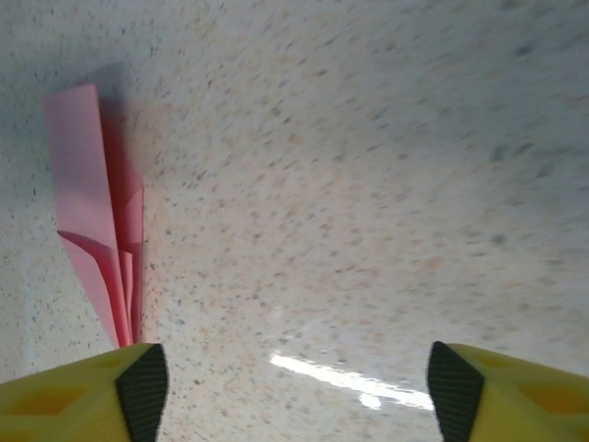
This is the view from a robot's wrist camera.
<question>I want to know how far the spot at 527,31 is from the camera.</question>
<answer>roughly 13.3 cm</answer>
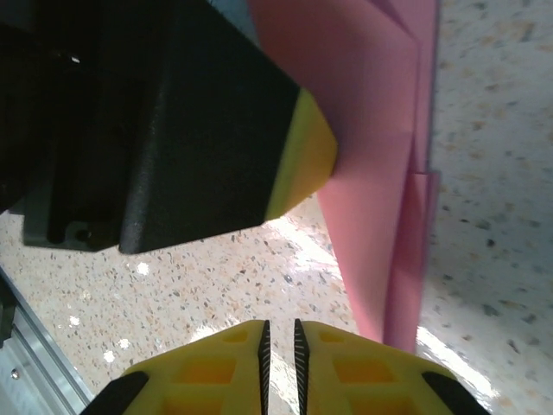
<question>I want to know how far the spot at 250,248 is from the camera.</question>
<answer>roughly 14.7 cm</answer>
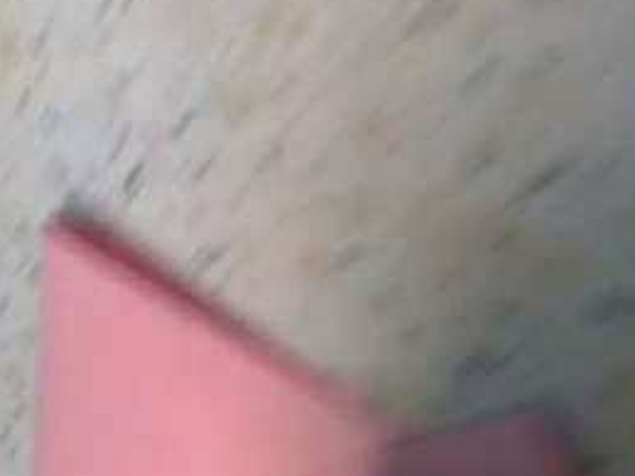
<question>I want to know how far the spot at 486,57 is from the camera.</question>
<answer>roughly 7.3 cm</answer>
